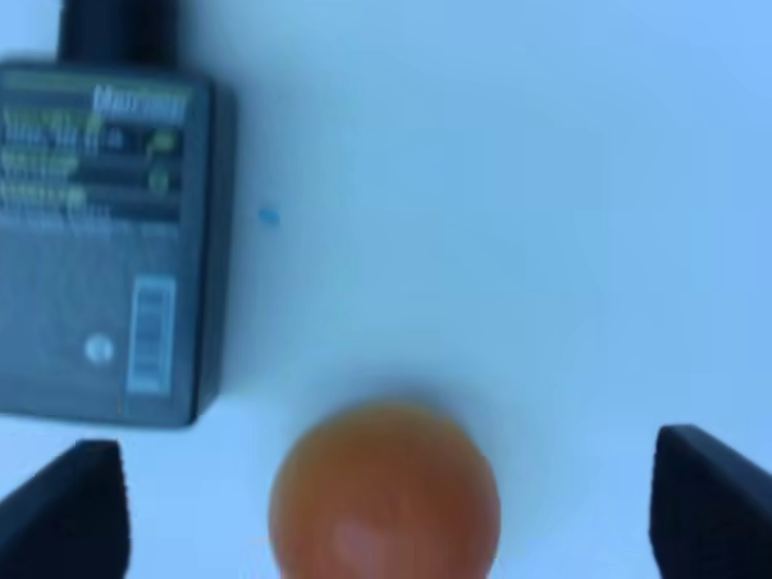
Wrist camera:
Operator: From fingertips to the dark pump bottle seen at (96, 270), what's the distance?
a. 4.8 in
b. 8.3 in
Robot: a.
